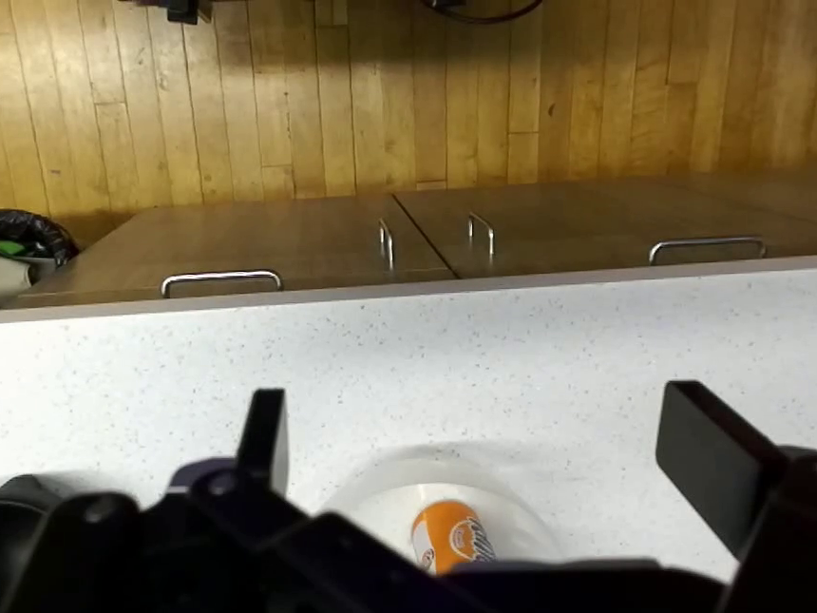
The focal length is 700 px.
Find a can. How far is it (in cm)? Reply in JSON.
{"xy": [448, 530], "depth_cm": 52.9}
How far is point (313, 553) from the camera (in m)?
0.09
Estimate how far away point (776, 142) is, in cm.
133.2
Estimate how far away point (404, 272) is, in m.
0.69
